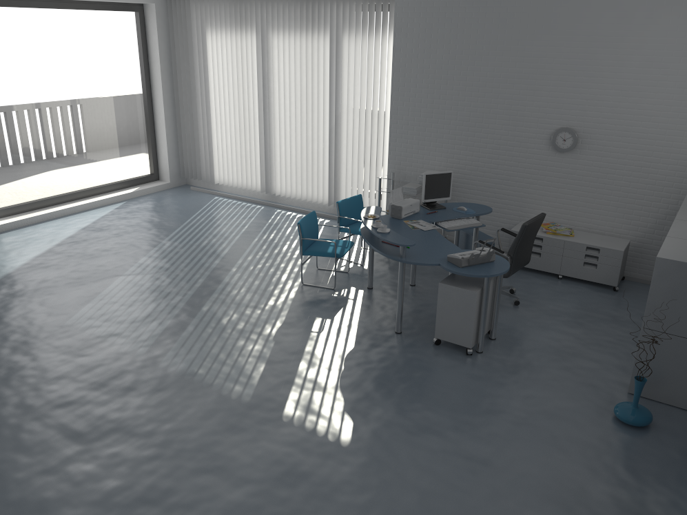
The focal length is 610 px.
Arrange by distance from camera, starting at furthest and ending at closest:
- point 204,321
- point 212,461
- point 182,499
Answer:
point 204,321, point 212,461, point 182,499

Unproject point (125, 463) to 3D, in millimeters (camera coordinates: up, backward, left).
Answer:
(-1329, -3941, 1407)

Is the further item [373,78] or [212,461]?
[373,78]

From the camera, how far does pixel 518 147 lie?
7287mm

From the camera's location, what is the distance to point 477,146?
7.56m

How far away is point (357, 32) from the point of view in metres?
8.10

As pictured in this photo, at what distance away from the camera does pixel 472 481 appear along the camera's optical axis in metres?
3.84

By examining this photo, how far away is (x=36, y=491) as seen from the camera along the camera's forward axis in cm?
368

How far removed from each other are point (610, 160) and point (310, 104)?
4191mm

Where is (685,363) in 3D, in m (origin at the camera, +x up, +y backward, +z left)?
(-0.78, -4.51, -2.52)

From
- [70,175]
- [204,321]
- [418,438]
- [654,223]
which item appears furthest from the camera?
[70,175]

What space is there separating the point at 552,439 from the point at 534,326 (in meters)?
1.78

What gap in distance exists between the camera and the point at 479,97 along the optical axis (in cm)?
737

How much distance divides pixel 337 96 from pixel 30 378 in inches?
214

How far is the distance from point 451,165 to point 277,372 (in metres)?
4.01

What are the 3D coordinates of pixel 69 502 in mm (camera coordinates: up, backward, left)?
(-1451, -3611, 1620)

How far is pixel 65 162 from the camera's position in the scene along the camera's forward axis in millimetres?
9188

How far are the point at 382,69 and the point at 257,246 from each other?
2852 millimetres

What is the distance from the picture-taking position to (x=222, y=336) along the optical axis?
219 inches

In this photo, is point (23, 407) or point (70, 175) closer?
point (23, 407)

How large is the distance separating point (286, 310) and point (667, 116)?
4418mm

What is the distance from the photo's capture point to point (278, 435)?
13.9ft

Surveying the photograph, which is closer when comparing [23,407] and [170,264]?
[23,407]
